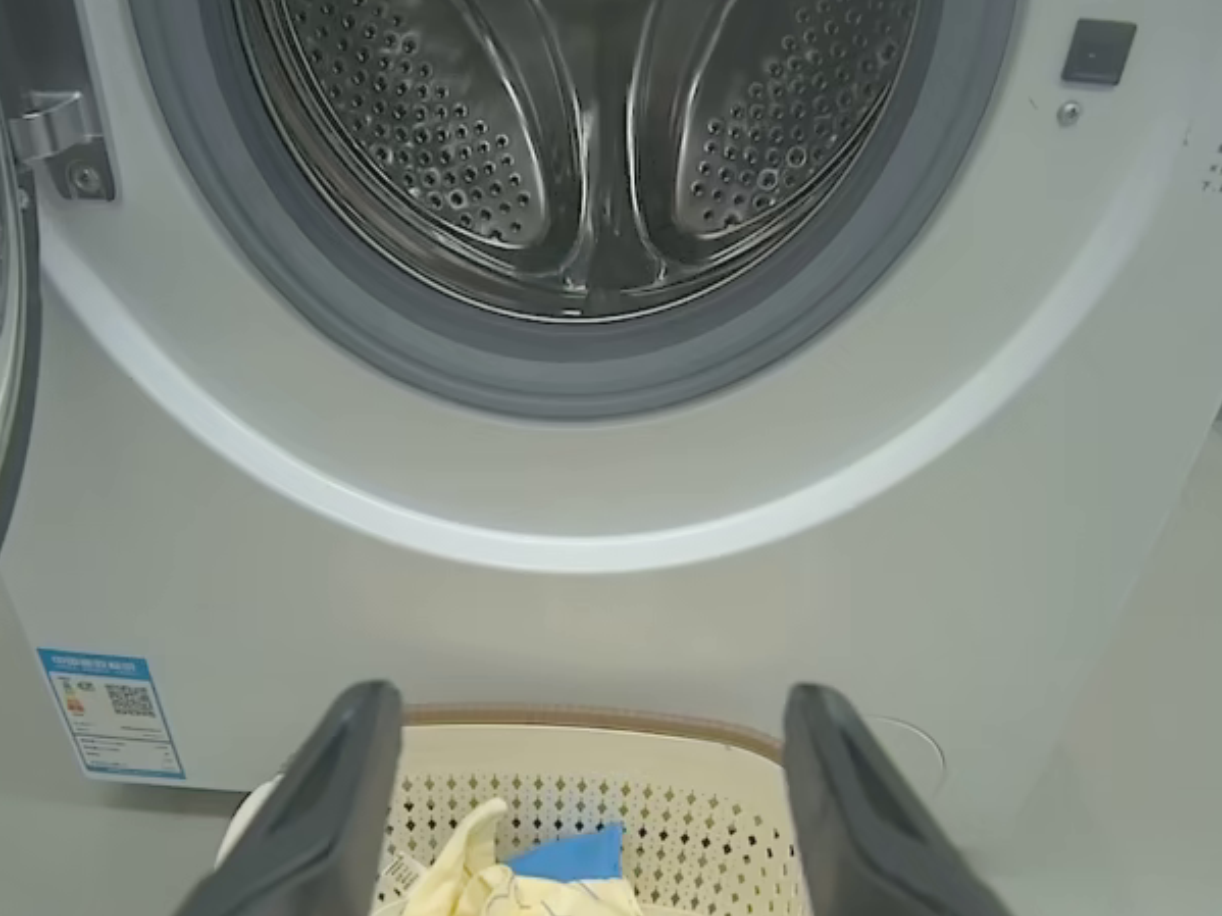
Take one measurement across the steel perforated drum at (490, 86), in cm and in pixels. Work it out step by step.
True size ~ 24.3 cm
Opposite edges: (264, 86), (892, 86)
Size in the image = 892 - 264 = 628 px
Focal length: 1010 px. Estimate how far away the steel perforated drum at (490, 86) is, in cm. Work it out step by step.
Distance from the camera = focal length * true size / size in the image = 1010 * 24.3 / 628 = 39.1 cm
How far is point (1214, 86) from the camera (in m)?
0.346
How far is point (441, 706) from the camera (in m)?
0.535
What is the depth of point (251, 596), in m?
0.522
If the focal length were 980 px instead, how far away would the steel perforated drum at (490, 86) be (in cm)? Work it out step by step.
Distance from the camera = focal length * true size / size in the image = 980 * 24.3 / 628 = 37.9 cm
